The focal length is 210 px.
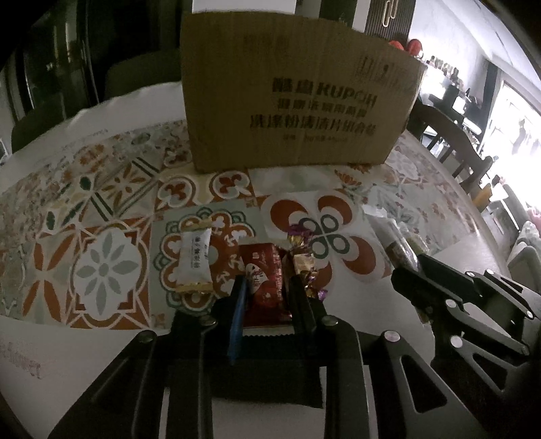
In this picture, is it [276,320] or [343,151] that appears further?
[343,151]

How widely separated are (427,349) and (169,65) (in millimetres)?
745

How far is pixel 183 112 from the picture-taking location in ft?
0.923

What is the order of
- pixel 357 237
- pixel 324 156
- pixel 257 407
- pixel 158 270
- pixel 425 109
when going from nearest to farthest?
pixel 257 407 < pixel 158 270 < pixel 357 237 < pixel 324 156 < pixel 425 109

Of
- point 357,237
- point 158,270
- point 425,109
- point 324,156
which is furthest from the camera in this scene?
point 425,109

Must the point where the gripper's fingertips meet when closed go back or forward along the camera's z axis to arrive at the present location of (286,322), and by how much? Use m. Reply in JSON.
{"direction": "back", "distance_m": 0.022}

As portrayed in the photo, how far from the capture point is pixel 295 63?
0.115 m

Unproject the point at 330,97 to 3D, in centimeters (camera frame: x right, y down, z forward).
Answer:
(5.3, -11.2, 14.5)

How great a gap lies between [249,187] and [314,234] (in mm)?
73

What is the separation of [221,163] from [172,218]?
69 mm

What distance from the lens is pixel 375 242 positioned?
0.164 metres

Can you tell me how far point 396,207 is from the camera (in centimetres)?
19.3

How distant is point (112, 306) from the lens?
0.361 feet

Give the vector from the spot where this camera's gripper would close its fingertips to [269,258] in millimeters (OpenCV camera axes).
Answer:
(1, -17, -6)

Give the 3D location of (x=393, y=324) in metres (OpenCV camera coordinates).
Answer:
(0.092, 0.070, 0.121)

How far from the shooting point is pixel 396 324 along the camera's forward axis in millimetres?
122

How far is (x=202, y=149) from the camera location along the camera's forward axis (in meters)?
0.166

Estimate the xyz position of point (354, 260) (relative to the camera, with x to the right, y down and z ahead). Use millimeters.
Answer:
(67, 24, 152)

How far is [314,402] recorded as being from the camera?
0.276 feet

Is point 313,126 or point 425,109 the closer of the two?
point 313,126

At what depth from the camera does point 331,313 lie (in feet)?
0.413

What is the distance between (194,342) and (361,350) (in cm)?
6.2

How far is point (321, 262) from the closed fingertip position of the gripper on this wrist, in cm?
4.5

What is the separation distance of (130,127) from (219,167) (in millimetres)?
222

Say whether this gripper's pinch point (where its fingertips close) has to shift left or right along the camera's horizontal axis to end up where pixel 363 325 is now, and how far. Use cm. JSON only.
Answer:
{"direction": "right", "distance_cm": 6.6}

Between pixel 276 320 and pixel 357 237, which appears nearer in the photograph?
pixel 276 320

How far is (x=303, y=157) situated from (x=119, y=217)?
0.188 metres
